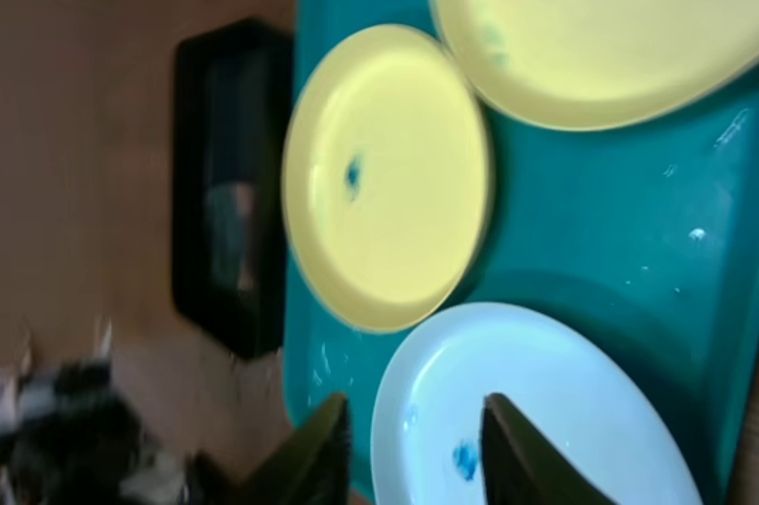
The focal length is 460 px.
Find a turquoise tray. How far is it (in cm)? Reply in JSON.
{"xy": [632, 247], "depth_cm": 20.2}
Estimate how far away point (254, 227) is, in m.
0.410
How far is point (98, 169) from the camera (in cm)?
75.3
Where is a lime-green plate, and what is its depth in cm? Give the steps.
Pixel: (385, 162)
Edge pixels: (386, 26), (386, 331)
Apparent size = 331 − 26 = 305 px
True size ≈ 18.2 cm
Depth = focal length × true size ÷ apparent size = 460 × 18.2 ÷ 305 = 27.4 cm
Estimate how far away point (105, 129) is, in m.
0.719
